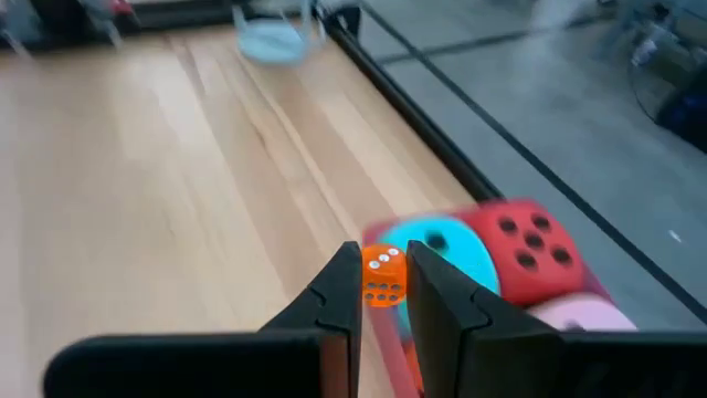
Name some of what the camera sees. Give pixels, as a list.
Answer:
- small clear orange die (384, 275)

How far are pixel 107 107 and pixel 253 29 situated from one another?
0.238 m

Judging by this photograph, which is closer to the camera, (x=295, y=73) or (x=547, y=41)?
(x=295, y=73)

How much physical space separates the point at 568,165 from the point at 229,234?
1.816 meters

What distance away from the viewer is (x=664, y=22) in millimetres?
2163

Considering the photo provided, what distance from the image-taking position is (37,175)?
0.355 m

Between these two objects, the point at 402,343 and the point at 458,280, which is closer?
the point at 458,280

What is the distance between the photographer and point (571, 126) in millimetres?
1918

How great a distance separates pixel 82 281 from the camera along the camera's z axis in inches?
11.72

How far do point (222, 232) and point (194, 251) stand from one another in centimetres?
3.0

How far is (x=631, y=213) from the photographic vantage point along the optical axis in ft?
5.205

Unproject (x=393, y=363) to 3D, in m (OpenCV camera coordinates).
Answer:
(0.032, 0.127, 0.275)

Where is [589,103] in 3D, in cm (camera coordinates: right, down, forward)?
(138.1, -54.9, 207.9)

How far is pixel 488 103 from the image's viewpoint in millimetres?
1960

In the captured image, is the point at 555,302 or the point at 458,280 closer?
the point at 458,280

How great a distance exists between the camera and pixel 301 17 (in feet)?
1.965

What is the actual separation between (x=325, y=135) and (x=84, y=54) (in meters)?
0.346

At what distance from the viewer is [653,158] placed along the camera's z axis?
1.838m
